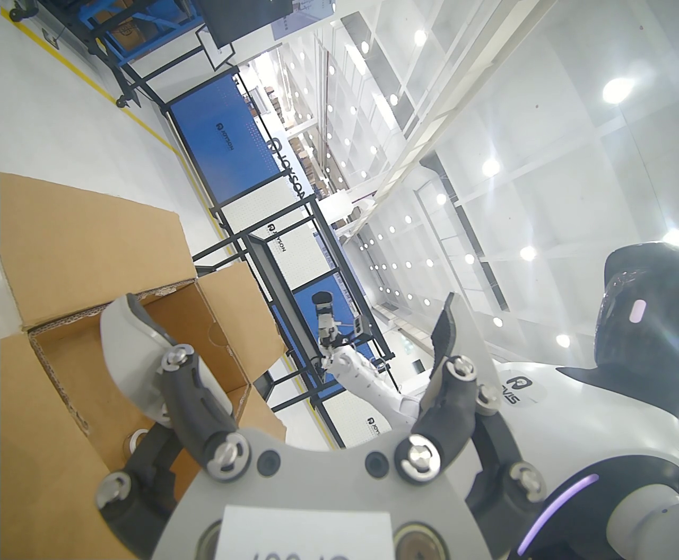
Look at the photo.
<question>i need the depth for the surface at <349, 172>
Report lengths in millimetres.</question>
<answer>6916mm.</answer>
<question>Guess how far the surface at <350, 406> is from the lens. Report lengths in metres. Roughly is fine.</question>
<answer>3.26m.</answer>
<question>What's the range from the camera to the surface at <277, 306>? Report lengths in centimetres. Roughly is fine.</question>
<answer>111cm.</answer>
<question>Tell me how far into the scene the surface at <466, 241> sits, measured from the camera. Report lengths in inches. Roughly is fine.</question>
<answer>239in.</answer>
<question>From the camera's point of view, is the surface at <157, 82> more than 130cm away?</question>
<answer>Yep.</answer>
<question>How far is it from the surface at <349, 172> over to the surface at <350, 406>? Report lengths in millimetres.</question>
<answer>5917mm.</answer>
